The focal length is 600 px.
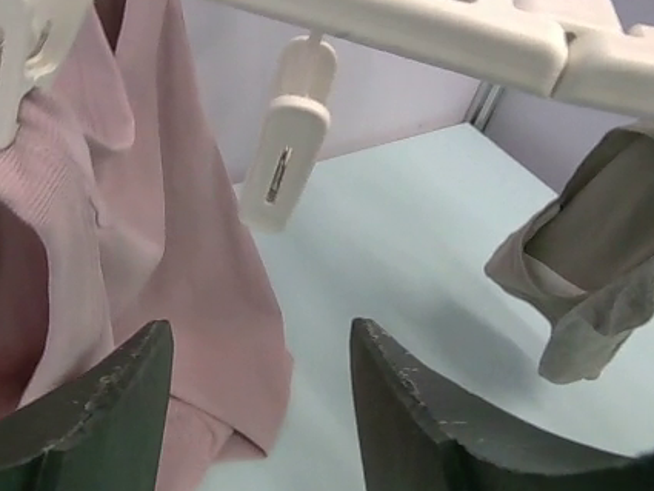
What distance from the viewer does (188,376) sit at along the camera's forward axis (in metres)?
0.455

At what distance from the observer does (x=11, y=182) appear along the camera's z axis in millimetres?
146

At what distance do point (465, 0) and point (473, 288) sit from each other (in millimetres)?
554

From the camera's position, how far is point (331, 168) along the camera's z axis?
2.409 feet

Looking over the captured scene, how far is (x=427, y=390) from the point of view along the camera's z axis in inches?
3.93

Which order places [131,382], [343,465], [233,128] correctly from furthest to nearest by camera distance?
[233,128], [343,465], [131,382]

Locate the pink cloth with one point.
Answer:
[108,245]

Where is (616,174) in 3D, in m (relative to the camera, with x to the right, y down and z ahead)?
(0.187, -0.047, 0.413)

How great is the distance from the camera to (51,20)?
14.3 centimetres

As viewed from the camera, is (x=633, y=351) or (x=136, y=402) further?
(x=633, y=351)

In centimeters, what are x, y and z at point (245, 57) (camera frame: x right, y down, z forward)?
(-7.9, -18.0, 56.9)

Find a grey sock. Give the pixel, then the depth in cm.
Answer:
(608, 253), 42.5 cm

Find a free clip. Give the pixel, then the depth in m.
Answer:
[285, 156], 0.139 m

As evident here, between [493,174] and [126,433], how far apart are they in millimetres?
760

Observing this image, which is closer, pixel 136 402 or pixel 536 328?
pixel 136 402

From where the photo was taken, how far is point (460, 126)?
0.873 meters

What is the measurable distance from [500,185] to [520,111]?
0.465ft

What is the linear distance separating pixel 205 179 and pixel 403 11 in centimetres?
30.7

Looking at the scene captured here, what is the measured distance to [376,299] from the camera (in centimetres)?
60.3

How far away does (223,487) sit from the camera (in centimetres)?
43.3
